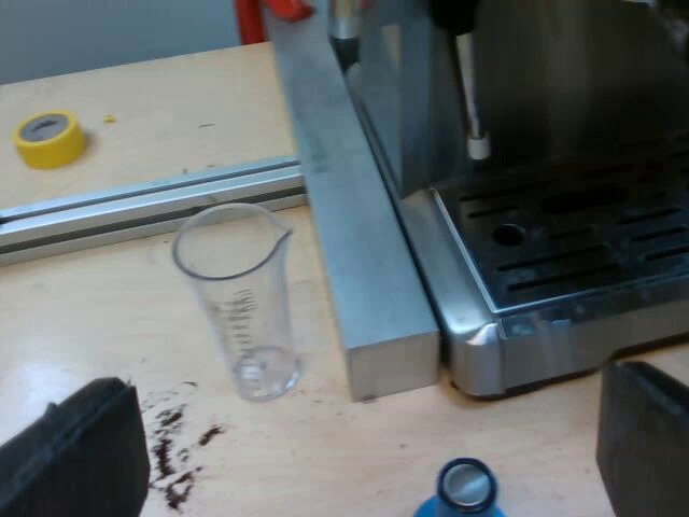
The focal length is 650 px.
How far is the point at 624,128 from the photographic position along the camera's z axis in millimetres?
427

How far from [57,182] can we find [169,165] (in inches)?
3.70

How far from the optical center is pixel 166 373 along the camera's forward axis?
15.94 inches

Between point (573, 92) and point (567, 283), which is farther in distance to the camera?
point (573, 92)

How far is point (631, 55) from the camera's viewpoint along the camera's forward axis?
386mm

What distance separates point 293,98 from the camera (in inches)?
20.91

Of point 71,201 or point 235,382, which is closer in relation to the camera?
point 235,382

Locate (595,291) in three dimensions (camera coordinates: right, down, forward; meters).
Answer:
(0.131, 0.009, 0.353)

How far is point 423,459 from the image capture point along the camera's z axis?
1.151 ft

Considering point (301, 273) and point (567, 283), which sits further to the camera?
point (301, 273)

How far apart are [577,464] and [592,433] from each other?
22 mm

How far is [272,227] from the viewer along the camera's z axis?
0.339m

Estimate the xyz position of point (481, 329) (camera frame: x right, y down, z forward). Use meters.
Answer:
(0.067, 0.028, 0.339)

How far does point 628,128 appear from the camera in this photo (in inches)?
16.83

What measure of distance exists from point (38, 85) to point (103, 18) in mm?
145

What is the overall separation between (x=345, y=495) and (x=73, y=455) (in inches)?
10.29

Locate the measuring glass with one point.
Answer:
[242,312]

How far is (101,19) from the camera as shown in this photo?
0.772m
